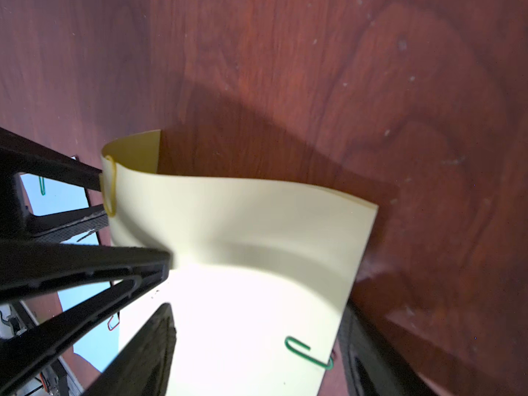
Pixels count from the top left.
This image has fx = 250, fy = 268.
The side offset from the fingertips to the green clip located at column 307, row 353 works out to 21 mm to the right.
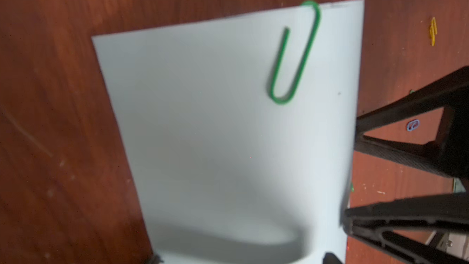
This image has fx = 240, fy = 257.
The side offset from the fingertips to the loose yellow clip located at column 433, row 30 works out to 181 mm to the right.
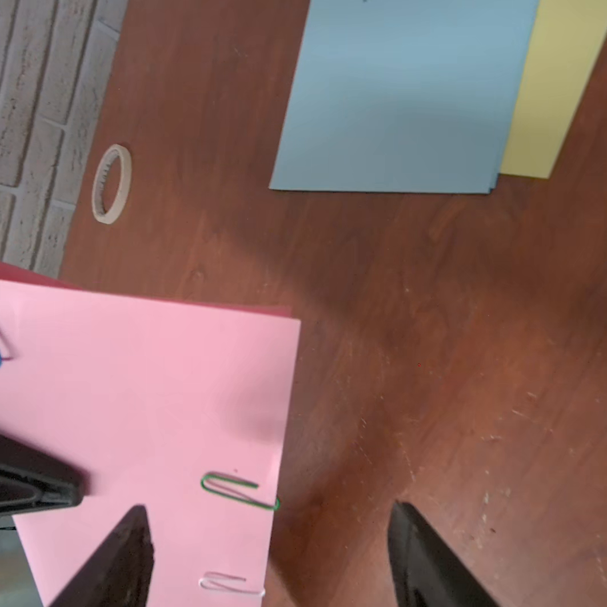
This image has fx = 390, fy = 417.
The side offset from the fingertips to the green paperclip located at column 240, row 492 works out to 13 mm to the left.
